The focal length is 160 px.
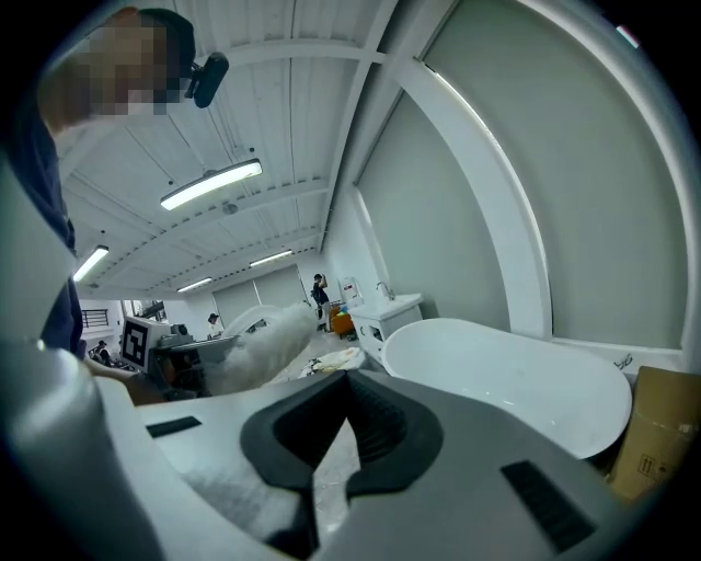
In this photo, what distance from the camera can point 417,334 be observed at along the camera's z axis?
114.5cm

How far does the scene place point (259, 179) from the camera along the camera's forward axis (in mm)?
1830

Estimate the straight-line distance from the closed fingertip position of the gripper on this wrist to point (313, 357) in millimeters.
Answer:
3391

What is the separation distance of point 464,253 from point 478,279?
21.1 centimetres

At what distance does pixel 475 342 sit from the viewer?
2.954 feet

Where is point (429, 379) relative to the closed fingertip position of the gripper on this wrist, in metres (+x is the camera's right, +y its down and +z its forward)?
(0.537, 0.589, 0.864)

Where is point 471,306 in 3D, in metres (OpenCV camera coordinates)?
(0.931, 0.168, 1.118)

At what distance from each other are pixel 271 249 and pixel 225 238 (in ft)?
3.97

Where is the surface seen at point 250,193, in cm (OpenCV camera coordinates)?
(-146.3, -132.2, 201.2)

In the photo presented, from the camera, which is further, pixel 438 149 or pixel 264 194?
pixel 264 194

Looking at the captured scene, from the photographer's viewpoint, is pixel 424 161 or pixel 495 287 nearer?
pixel 495 287

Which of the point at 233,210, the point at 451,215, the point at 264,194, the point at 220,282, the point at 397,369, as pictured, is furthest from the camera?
the point at 220,282

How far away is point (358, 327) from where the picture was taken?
2.11 metres

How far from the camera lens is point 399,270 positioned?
1952 millimetres

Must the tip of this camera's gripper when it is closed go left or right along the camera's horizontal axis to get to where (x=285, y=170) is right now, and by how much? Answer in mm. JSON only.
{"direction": "left", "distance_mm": 876}

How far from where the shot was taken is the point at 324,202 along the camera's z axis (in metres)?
2.93

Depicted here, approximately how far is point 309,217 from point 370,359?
10.245 ft

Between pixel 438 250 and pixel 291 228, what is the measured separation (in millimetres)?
3394

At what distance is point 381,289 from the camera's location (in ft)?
6.52

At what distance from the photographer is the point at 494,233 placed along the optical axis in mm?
704

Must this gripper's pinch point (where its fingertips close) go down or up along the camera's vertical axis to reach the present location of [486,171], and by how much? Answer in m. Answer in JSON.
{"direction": "up", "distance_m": 0.632}

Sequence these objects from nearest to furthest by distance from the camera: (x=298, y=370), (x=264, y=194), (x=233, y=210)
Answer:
(x=233, y=210)
(x=264, y=194)
(x=298, y=370)

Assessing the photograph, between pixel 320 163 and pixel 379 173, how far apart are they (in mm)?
921

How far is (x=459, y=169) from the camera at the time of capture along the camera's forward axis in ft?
2.79

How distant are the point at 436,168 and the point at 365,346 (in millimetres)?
2055

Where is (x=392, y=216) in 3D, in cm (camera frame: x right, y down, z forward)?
(45.7, -75.4, 173.0)

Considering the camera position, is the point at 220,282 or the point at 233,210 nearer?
the point at 233,210
